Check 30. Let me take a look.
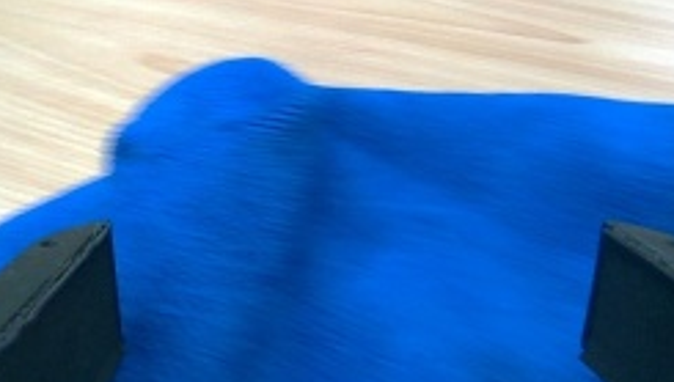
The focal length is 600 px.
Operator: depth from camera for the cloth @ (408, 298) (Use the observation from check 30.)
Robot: 150 mm
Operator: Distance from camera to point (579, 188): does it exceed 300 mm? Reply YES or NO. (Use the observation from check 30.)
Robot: NO
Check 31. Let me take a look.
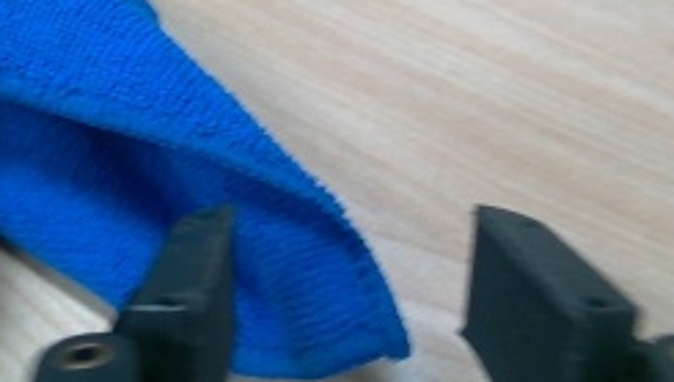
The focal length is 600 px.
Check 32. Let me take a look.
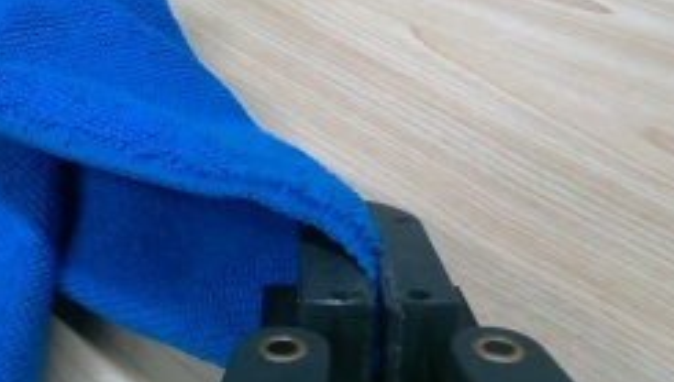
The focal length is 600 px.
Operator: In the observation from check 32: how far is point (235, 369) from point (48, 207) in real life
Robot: 108 mm
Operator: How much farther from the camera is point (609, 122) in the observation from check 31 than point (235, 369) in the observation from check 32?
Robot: 101 mm
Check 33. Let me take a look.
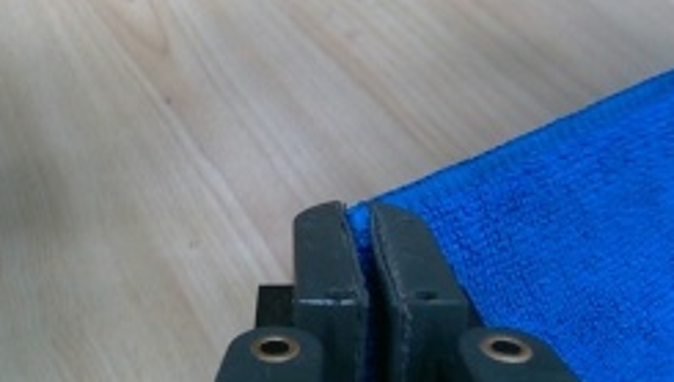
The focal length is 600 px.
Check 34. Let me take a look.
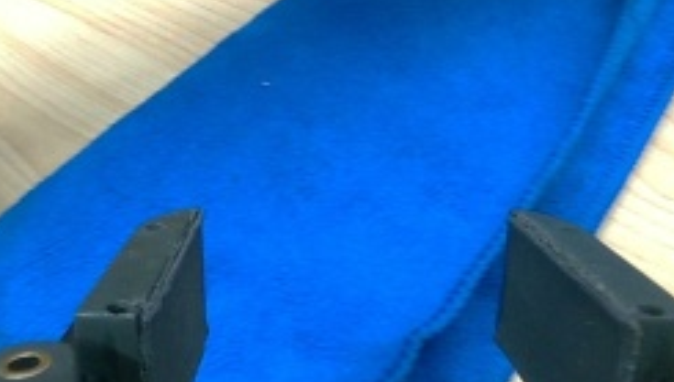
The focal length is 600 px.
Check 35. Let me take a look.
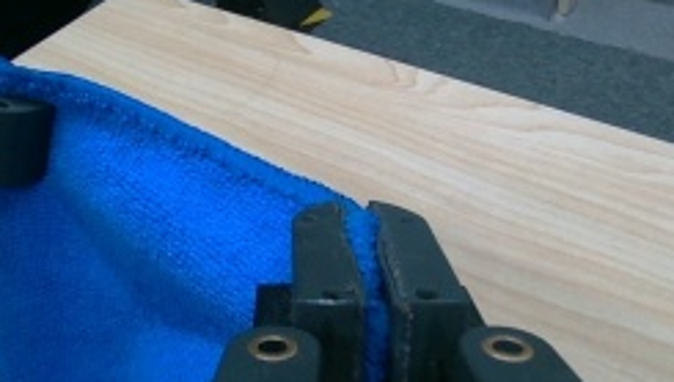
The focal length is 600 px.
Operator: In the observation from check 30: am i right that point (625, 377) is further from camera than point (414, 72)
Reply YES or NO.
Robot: NO
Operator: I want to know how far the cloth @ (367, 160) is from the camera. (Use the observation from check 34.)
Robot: 202 mm
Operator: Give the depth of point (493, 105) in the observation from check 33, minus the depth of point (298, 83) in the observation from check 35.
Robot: -160 mm
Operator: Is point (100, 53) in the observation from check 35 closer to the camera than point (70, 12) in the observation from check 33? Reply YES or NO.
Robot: NO
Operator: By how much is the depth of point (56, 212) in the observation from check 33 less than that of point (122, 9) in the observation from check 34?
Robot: 89 mm
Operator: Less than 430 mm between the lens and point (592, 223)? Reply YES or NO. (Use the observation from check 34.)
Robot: YES
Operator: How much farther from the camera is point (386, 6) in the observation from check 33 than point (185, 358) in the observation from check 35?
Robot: 144 mm
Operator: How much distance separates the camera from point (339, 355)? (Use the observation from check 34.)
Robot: 159 mm
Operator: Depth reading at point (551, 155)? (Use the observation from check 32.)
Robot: 196 mm
